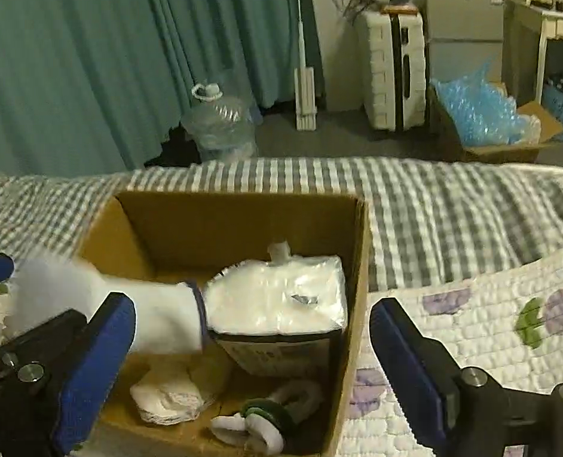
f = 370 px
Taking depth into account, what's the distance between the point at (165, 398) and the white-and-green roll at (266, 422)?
distance from the point at (165, 398) to the white-and-green roll at (266, 422) is roughly 8.1 cm
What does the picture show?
An open cardboard box holding white packaged and cloth-like items sits on a bed, with gripper fingers in front and a curtain, a large plastic bottle and a white suitcase behind.
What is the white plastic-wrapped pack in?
It is in an open cardboard box.
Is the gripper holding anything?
The gripper's fingers are apart, and nothing is clearly held between them.
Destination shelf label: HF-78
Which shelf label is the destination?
HF-78
